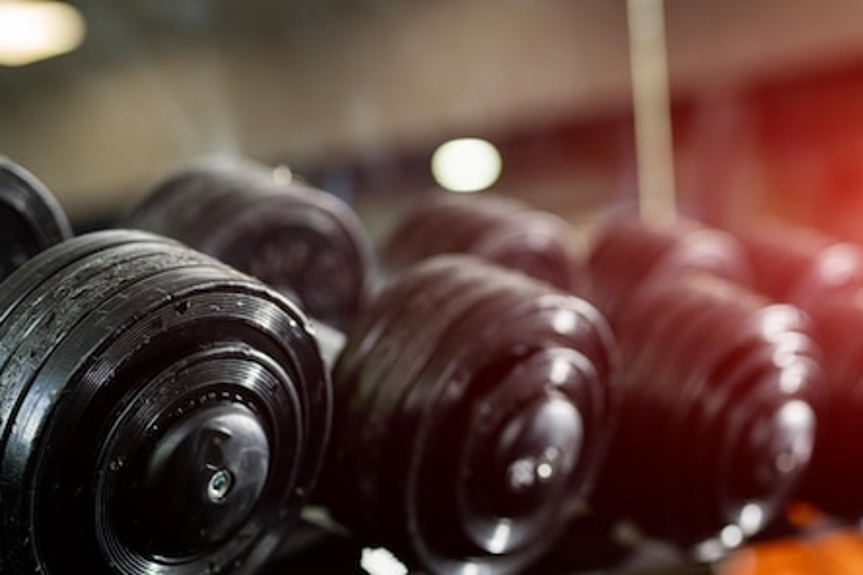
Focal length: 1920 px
depth to the surface at x=181, y=311: 98 centimeters
depth reading for the black dumbbell at x=465, y=414: 109 centimeters
closer one (the surface at x=154, y=539, the surface at x=80, y=84): the surface at x=154, y=539
Euclidean the surface at x=154, y=539–the black dumbbell at x=465, y=414: 19 centimeters
the surface at x=727, y=494 z-depth: 120 centimeters
